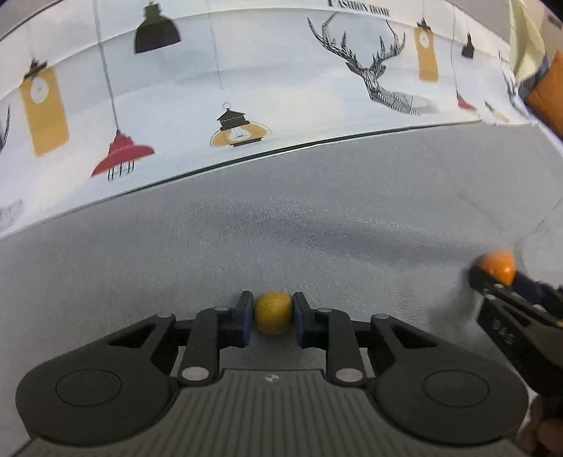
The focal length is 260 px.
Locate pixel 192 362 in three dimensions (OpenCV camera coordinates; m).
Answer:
(-0.023, 0.036, 0.065)

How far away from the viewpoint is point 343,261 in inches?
7.05

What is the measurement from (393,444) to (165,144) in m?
0.302

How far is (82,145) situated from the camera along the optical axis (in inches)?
9.46

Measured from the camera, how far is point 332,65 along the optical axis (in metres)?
0.311

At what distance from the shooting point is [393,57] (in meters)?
0.327

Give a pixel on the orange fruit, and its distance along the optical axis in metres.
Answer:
(498, 265), 0.153 metres

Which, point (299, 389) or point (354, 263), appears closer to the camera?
point (299, 389)

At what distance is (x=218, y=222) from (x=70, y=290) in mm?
138

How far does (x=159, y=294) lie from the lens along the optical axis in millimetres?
164

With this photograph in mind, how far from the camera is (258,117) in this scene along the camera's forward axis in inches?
11.06

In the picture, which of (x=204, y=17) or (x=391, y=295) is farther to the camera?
(x=204, y=17)

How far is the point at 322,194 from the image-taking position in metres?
0.217

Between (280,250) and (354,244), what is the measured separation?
5.6 cm

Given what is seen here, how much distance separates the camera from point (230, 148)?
25.3 centimetres

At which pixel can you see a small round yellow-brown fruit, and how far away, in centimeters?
[273,317], 12.9 centimeters

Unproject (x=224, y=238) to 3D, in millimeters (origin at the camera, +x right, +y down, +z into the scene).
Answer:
(-37, 3, 191)

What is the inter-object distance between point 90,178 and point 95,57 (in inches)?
5.94
